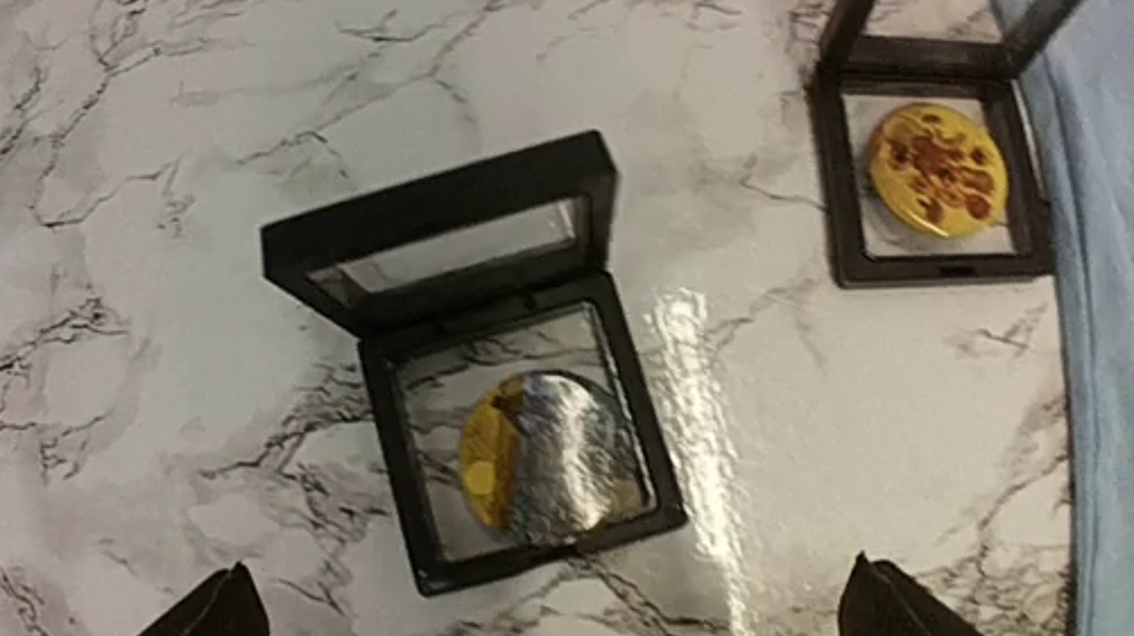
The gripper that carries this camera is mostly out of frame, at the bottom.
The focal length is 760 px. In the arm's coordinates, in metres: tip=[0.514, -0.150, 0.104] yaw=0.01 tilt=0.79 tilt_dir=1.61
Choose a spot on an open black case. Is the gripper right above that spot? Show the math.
Open black case: pixel (521, 413)
Going straight down, the gripper lands at: (567, 561)
Error right in the image ≈ -0.011 m
Error up in the image ≈ 0.038 m
Image right, in the arm's axes = (cos(yaw), sin(yaw)) = (cos(0.01), sin(0.01)) = (1.000, 0.010)
Image up, in the arm's axes = (-sin(yaw), cos(yaw)) = (-0.010, 1.000)
Move = error right * image right + error up * image up = -0.011 * (1.000, 0.010) + 0.038 * (-0.010, 1.000) = (-0.011, 0.038) m
Target = tip + move = (0.514, -0.150) + (-0.011, 0.038) = (0.503, -0.112) m
Length of the move = sqrt((-0.011)^2 + 0.038^2) = 0.040 m
Lined up (within 0.02 m)? 0.040 >= 0.02, so no
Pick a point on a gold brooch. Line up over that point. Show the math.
Gold brooch: pixel (938, 168)
Going straight down, the gripper lands at: (567, 561)
Error right in the image ≈ 0.108 m
Error up in the image ≈ 0.099 m
Image right, in the arm's axes = (cos(yaw), sin(yaw)) = (cos(0.01), sin(0.01)) = (1.000, 0.010)
Image up, in the arm's axes = (-sin(yaw), cos(yaw)) = (-0.010, 1.000)
Move = error right * image right + error up * image up = 0.108 * (1.000, 0.010) + 0.099 * (-0.010, 1.000) = (0.107, 0.100) m
Target = tip + move = (0.514, -0.150) + (0.107, 0.100) = (0.621, -0.050) m
Length of the move = sqrt(0.107^2 + 0.100^2) = 0.146 m
Lined up before the move (within 0.02 m)? 0.146 >= 0.02, so no
